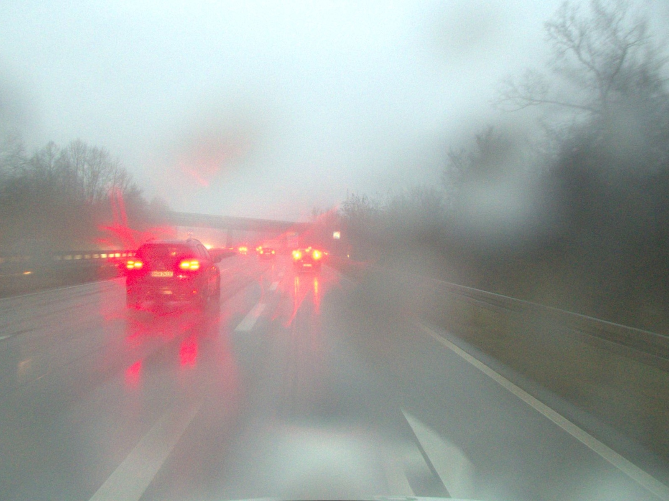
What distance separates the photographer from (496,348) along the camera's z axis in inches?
409

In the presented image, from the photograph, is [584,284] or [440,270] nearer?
[584,284]

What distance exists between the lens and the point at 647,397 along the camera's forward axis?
6819 millimetres

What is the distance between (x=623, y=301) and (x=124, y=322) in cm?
1540

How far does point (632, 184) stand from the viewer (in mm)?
19543

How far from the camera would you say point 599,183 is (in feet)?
58.1

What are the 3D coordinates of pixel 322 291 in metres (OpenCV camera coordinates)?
(-1.16, 3.69, 63.71)

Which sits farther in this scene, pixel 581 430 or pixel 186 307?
pixel 186 307

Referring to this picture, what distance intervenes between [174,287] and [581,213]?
1184cm

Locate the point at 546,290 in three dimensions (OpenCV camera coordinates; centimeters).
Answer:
(814, 147, 2598)

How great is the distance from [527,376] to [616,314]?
1276 cm

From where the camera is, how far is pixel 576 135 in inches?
764

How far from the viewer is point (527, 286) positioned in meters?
30.2

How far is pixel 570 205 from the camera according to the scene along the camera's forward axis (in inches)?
780

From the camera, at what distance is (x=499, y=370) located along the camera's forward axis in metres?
8.56

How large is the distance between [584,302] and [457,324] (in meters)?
12.3

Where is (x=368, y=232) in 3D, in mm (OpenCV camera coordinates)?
(3258, -1630, 63795)

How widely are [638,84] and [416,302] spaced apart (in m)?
8.81

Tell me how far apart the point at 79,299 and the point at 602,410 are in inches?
434

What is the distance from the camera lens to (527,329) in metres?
12.3

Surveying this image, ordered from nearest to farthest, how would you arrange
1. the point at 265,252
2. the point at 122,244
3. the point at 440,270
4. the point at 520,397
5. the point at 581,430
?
1. the point at 581,430
2. the point at 520,397
3. the point at 122,244
4. the point at 440,270
5. the point at 265,252

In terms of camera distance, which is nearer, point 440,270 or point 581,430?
point 581,430

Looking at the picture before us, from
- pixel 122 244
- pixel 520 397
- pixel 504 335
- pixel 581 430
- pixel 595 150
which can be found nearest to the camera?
pixel 581 430
